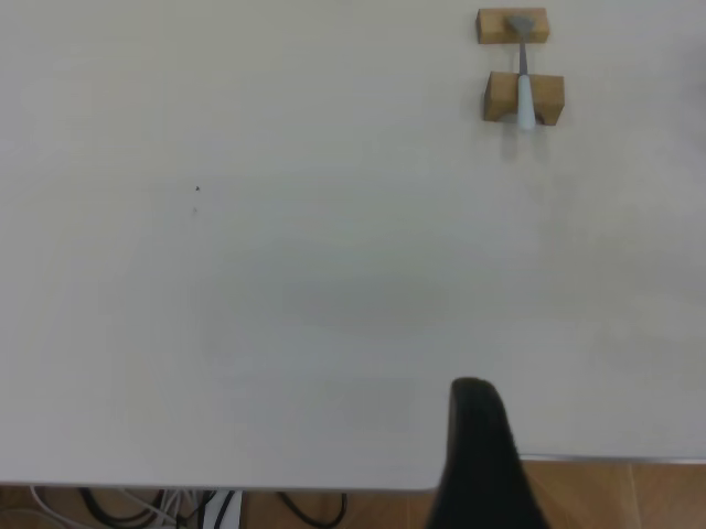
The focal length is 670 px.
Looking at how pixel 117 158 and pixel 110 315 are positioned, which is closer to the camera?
pixel 110 315

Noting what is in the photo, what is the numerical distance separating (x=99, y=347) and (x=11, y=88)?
265 millimetres

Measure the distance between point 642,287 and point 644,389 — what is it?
7.9 centimetres

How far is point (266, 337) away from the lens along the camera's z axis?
48.6 cm

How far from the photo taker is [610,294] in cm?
50.0

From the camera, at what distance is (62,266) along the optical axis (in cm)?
51.2

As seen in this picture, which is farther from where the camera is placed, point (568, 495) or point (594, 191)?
point (568, 495)

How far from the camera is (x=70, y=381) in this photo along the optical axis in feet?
1.550

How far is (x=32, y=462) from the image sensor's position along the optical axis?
1.472 feet

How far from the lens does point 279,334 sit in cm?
48.7

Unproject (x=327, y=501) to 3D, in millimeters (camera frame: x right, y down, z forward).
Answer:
(-66, 463, 1365)

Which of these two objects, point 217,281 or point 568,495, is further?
point 568,495

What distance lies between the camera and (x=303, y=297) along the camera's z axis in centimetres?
50.0

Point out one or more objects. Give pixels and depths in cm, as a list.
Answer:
- blue spoon (524, 81): 55.1 cm
- brown floor (618, 497): 138.6 cm

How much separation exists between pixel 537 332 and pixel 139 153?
347 mm

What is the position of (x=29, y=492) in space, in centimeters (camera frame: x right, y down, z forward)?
(-68.2, 45.4, 140.6)

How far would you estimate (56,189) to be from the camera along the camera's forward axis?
54.3 cm

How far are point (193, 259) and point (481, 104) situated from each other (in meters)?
0.275
